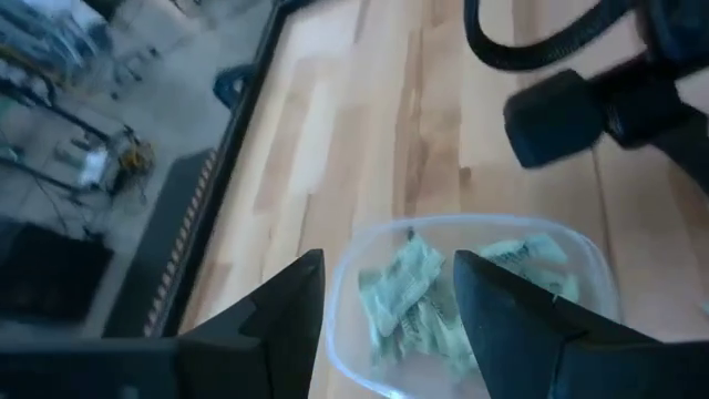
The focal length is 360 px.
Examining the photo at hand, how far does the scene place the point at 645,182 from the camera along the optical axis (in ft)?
0.654

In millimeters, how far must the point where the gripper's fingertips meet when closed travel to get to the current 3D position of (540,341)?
51

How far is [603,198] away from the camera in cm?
20.7

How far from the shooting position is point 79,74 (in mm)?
3487

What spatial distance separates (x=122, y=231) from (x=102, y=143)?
3.394 ft

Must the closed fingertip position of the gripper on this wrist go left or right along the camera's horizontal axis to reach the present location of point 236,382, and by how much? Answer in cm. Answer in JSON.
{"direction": "left", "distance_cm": 2.6}

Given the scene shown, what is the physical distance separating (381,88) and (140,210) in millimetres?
2487

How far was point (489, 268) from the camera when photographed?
0.090 m

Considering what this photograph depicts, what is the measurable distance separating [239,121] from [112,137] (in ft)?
10.500

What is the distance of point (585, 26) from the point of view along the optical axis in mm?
147

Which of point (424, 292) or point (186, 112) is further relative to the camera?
point (186, 112)

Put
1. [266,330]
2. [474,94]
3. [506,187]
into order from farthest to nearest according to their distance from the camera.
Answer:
1. [474,94]
2. [506,187]
3. [266,330]

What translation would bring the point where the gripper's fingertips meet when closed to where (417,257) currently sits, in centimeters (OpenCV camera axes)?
(2.6, 1.4, 10.5)

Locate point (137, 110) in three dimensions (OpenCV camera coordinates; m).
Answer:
(-1.970, -0.830, 3.194)

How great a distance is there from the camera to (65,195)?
2.856m

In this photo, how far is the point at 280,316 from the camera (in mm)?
65

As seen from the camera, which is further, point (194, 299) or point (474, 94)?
point (194, 299)

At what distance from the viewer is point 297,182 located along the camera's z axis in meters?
0.354

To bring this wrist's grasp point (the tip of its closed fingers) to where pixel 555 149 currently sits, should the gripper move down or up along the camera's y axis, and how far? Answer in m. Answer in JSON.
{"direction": "up", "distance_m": 0.044}

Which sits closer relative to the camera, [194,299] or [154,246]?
[194,299]

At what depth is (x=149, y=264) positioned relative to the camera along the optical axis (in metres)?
2.002

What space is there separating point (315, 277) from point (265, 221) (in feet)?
0.911

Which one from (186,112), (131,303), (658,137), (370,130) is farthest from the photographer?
(186,112)

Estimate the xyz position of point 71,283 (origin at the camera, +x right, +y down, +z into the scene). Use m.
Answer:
(-1.626, 0.457, 2.018)

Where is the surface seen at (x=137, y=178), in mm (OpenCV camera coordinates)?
(-1591, -172, 2583)

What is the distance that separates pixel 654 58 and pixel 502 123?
11.6 cm

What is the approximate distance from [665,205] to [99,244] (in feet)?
8.992
